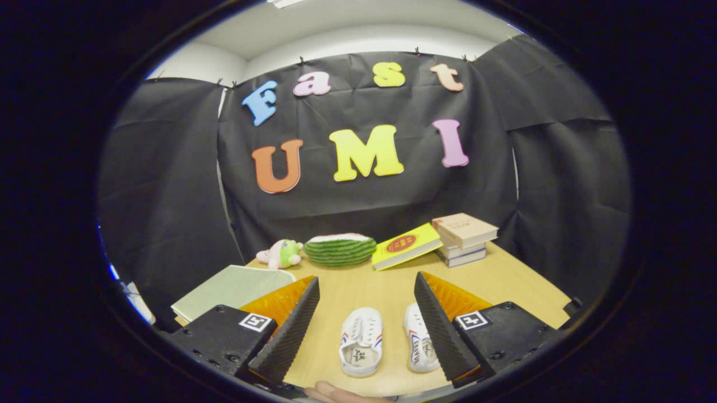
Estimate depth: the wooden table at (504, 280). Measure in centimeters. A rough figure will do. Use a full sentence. The z-distance from the camera to the wooden table at (504, 280) is 37cm.
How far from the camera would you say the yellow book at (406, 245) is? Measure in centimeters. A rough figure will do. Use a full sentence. The yellow book at (406, 245) sits 66cm from the camera.
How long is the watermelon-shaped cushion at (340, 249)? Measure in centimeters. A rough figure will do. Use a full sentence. Lengthwise, the watermelon-shaped cushion at (340, 249) comes in at around 29cm.
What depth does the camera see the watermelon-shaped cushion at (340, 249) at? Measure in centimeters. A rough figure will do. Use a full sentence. The watermelon-shaped cushion at (340, 249) lies at roughly 66cm from the camera.
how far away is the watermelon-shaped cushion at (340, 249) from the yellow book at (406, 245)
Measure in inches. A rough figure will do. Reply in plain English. Straight-line distance, the yellow book at (406, 245) to the watermelon-shaped cushion at (340, 249): 10in.
